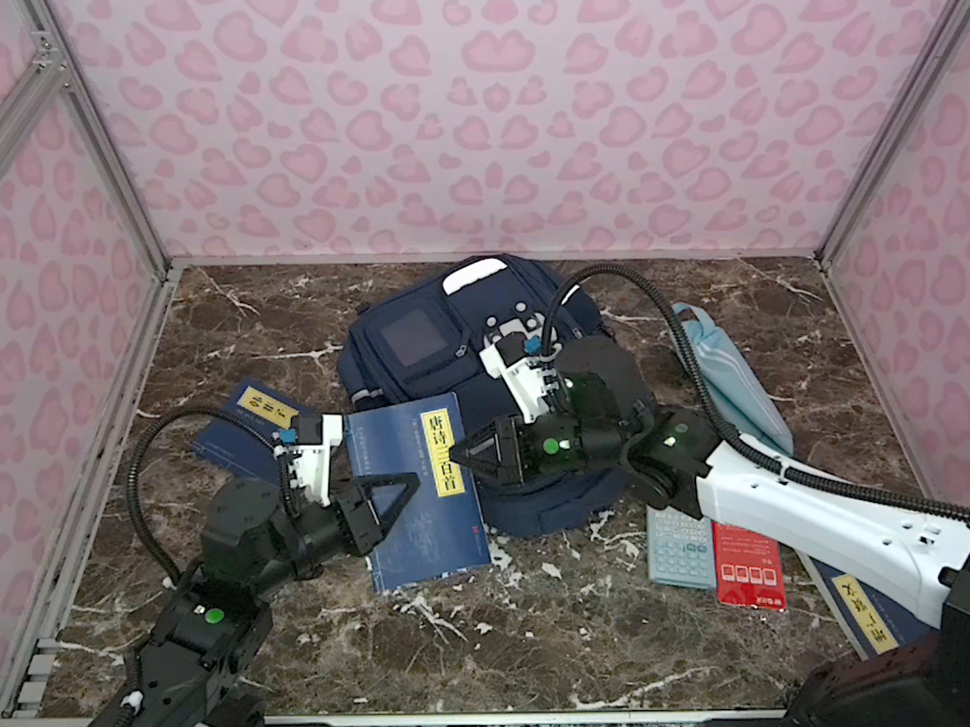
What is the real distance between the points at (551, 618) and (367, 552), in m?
0.296
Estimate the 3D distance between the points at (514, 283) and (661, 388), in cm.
27.6
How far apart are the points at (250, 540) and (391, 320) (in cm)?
51.5
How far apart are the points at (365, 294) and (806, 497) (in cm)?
81.0
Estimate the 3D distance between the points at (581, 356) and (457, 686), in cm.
43.7
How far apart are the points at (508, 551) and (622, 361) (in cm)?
40.5
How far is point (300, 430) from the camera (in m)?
0.701
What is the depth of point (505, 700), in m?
0.791
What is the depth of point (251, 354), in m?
1.110
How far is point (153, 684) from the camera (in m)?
0.540
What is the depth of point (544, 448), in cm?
67.9
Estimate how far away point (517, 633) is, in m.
0.836
